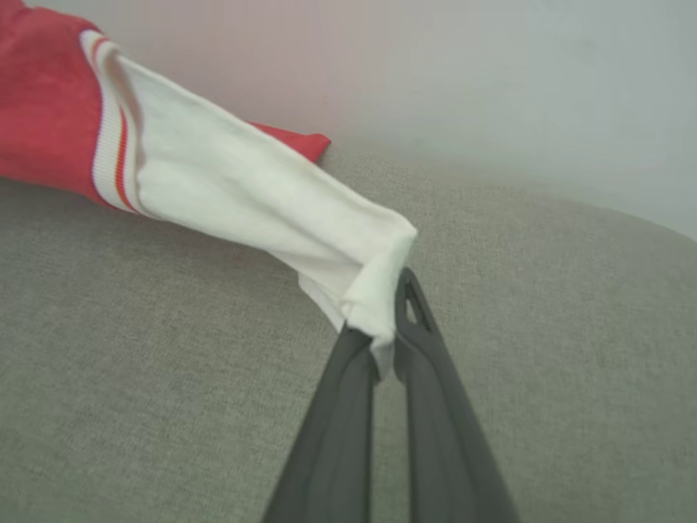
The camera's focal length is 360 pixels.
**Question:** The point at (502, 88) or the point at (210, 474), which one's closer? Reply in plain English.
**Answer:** The point at (210, 474) is in front.

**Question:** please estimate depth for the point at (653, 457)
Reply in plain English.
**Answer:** I'd say 173 millimetres.

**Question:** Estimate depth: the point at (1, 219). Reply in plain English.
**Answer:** Around 239 millimetres.

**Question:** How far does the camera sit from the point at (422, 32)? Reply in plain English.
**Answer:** Maybe 352 millimetres.

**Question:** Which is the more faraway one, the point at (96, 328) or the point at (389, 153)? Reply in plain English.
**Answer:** The more distant is the point at (389, 153).

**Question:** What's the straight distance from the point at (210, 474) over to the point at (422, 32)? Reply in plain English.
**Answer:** approx 405 millimetres

